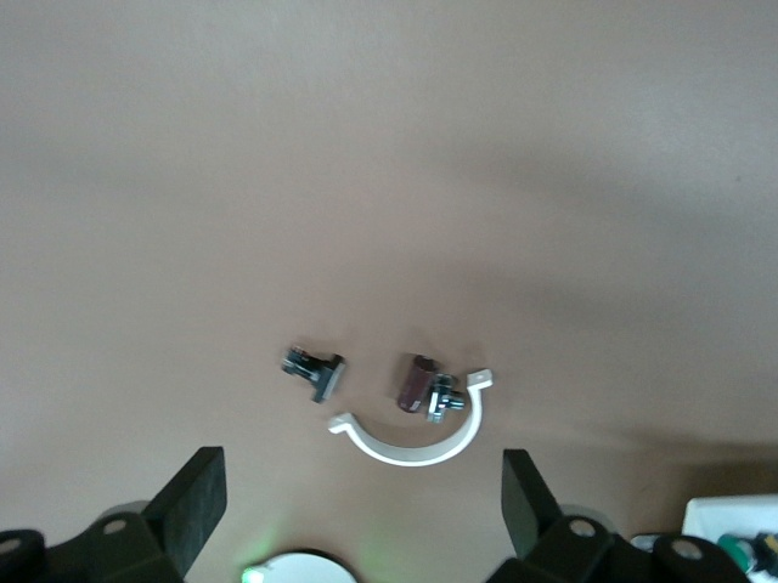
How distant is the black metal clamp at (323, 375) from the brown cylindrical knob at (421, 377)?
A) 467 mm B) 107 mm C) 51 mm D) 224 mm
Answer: B
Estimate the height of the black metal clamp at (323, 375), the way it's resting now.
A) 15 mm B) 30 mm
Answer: B
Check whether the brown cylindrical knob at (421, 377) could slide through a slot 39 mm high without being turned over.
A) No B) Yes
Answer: B
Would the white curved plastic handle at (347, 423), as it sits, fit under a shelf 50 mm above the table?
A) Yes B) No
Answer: A
